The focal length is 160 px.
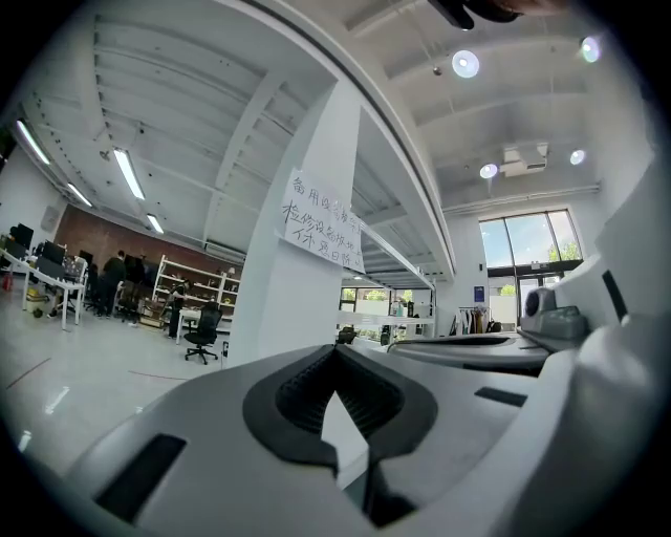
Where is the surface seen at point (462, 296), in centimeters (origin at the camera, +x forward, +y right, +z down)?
(368.1, 362.4, 83.8)

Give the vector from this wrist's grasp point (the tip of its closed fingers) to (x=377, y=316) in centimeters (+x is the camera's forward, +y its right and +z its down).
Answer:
(59.9, 20.1, 18.0)

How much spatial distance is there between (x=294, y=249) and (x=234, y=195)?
92.34 inches

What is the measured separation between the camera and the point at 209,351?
2.50m

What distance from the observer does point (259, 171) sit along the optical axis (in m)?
1.55

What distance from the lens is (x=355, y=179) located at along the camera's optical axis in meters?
1.61

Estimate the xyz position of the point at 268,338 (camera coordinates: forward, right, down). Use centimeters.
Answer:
(27.9, -12.4, 13.9)

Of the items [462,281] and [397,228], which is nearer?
[397,228]

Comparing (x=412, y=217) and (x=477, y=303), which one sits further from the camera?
(x=477, y=303)

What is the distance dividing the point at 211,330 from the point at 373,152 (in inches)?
142.88

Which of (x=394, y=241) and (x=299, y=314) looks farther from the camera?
(x=394, y=241)

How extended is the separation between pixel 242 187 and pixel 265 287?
2148mm

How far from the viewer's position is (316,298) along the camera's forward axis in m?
0.37

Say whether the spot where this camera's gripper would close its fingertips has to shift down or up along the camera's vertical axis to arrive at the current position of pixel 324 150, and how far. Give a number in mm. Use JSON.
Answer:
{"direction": "up", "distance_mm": 417}

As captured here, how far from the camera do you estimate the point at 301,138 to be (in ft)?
1.54

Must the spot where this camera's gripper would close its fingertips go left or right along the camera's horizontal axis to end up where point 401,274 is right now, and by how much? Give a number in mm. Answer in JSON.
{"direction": "right", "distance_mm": 599}

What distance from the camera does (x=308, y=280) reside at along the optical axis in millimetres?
355

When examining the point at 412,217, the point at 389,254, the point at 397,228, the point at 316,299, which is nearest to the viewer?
the point at 316,299

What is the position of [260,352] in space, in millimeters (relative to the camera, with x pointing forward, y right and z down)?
(265, -138, 165)

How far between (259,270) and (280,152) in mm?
1511

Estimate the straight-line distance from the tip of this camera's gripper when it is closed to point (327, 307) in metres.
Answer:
0.28

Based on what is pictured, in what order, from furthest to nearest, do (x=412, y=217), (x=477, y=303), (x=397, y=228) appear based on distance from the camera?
(x=477, y=303) > (x=397, y=228) > (x=412, y=217)

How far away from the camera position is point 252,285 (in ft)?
1.14

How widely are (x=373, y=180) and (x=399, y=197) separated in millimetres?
385

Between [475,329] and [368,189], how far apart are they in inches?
164.02

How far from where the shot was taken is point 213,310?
2604 mm

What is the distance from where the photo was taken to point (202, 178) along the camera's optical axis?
159.6 centimetres
